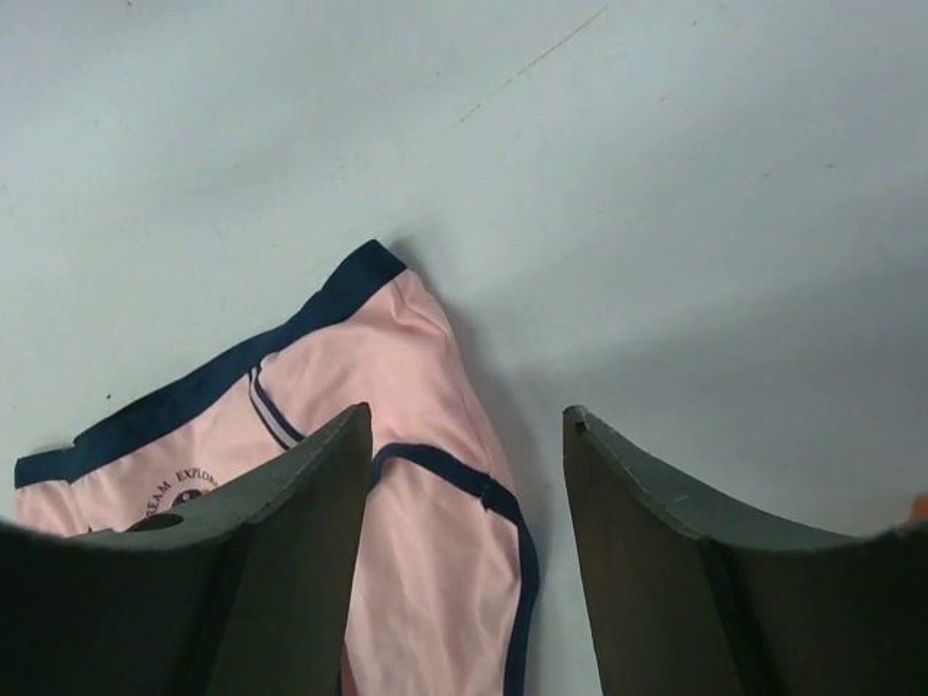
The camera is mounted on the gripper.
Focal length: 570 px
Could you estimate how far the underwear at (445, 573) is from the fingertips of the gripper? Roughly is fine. 3 in
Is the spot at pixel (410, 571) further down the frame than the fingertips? yes
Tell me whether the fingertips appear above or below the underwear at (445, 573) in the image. above
